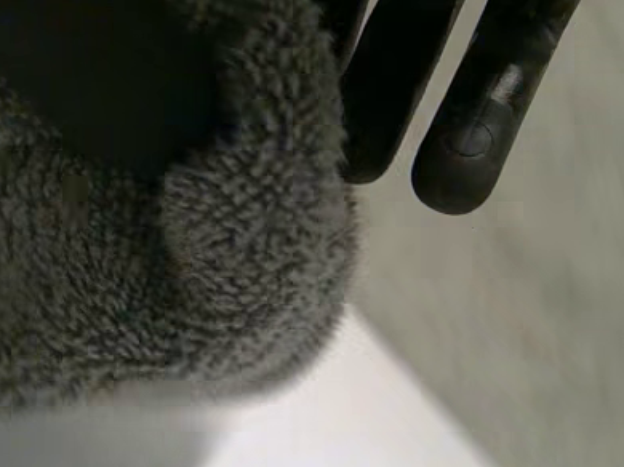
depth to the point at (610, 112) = 564mm
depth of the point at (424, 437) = 564mm
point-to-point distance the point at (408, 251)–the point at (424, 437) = 171mm
